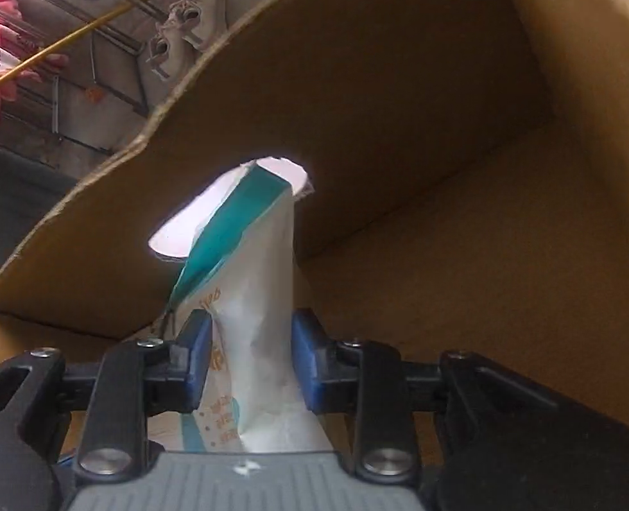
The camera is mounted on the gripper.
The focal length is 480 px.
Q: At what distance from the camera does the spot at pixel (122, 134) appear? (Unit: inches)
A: approx. 48.1 inches
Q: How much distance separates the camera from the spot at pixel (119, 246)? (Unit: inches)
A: approx. 7.3 inches
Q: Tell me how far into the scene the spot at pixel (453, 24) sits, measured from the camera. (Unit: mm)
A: approx. 125 millimeters
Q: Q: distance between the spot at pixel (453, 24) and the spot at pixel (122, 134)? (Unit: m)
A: approx. 1.263 meters
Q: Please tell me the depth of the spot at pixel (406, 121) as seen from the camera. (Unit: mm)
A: approx. 158 millimeters
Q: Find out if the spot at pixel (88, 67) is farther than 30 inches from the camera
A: yes
